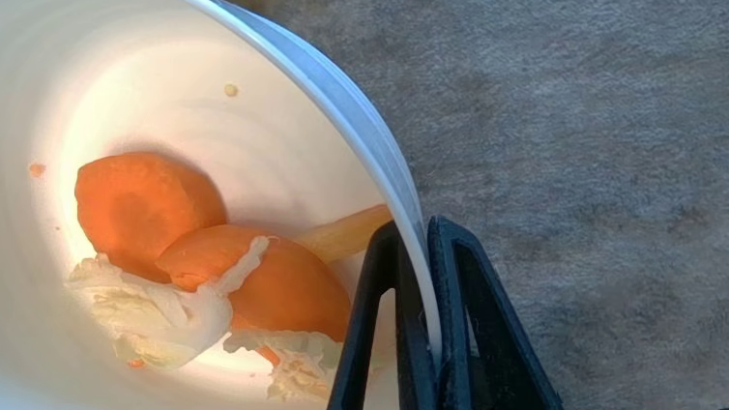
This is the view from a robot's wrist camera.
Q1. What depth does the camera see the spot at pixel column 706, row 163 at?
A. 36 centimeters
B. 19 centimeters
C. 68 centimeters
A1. C

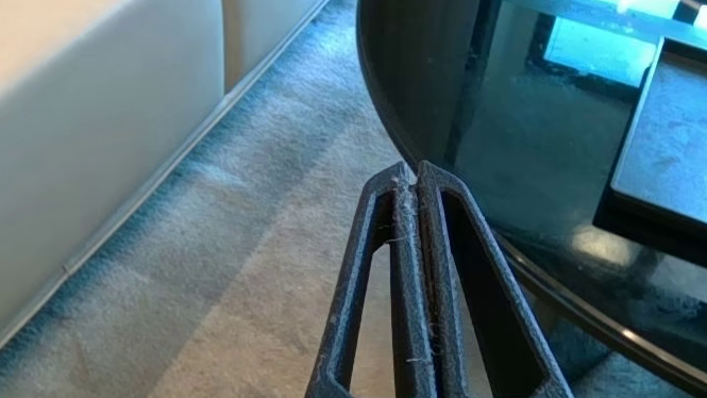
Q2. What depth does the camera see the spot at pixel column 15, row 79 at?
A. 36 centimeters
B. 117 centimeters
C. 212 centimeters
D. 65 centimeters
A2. D

